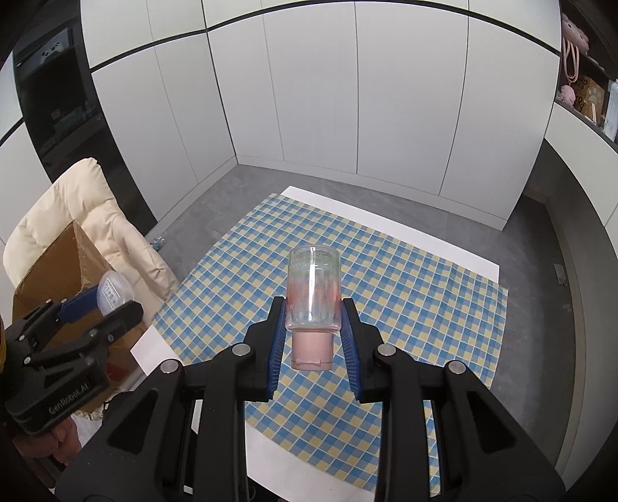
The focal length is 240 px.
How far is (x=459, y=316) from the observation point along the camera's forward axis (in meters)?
0.335

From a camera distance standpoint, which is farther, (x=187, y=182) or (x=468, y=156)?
(x=187, y=182)

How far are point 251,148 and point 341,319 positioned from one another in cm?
157.3

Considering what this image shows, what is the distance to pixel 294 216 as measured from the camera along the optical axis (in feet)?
1.732

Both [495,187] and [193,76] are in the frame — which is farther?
[193,76]

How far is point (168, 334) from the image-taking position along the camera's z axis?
1.158ft

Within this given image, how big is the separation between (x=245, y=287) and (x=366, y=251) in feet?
0.775

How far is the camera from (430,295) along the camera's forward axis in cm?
36.9

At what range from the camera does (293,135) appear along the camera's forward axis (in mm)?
1262

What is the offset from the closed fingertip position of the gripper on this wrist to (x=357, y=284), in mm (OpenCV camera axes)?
(81, 33, 272)

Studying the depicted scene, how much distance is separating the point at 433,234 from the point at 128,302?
1179 millimetres

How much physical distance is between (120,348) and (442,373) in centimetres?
49.4

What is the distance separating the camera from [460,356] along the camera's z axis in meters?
0.288

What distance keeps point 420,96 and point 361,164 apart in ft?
1.643

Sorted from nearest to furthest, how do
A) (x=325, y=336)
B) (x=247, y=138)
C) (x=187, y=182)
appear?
(x=325, y=336)
(x=187, y=182)
(x=247, y=138)

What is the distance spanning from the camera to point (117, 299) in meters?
0.132

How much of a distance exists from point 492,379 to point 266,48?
146.9cm

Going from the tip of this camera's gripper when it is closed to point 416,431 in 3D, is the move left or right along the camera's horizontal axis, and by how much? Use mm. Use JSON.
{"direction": "right", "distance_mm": 25}

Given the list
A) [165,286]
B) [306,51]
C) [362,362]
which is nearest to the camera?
[362,362]

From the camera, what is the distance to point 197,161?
1304mm

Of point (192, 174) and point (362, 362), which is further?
point (192, 174)

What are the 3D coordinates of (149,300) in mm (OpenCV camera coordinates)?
(-377, 134, 455)

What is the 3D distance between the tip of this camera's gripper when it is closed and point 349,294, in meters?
0.273

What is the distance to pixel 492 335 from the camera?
0.297 meters

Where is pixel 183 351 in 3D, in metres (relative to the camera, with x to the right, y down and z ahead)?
(-0.216, 0.183, 0.333)

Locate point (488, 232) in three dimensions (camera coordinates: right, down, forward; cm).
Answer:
(96.6, -6.0, 102.2)

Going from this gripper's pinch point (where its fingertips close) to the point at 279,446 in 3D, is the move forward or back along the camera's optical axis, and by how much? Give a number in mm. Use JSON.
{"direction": "forward", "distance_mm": 105}
